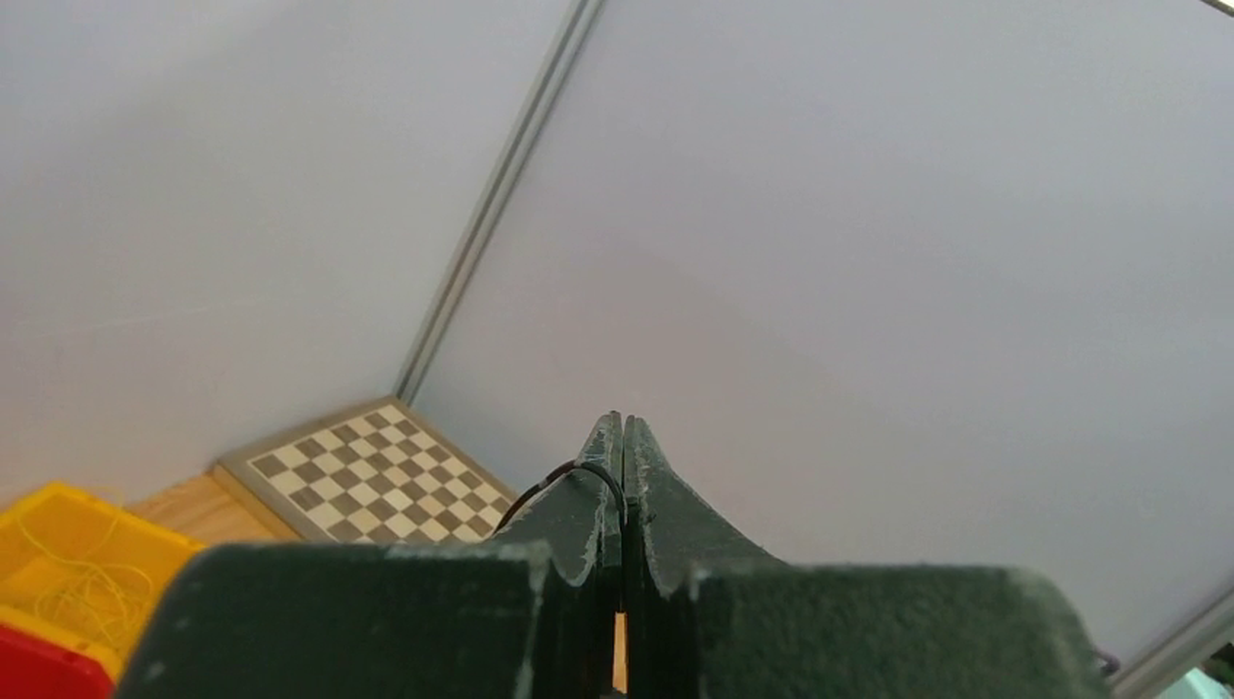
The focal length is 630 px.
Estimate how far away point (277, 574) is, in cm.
3.3
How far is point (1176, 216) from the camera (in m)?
0.661
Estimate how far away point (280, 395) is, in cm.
75.0
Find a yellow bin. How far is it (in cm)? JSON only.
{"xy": [92, 561], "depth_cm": 54.8}
